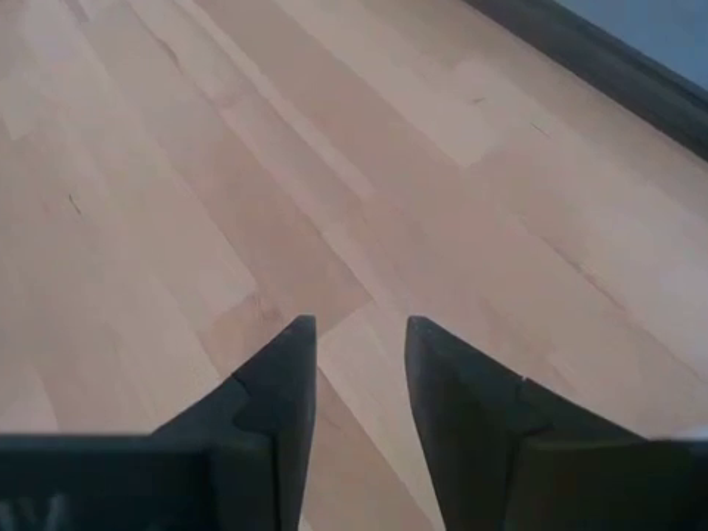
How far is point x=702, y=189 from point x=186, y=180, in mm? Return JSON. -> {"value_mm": 297}
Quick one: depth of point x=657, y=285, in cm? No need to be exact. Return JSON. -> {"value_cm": 25}
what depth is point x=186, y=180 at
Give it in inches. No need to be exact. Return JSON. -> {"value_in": 12}
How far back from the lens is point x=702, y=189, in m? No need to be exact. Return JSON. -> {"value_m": 0.26}
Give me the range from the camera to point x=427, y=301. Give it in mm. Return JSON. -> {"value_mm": 257}
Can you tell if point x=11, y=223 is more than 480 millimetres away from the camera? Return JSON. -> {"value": false}
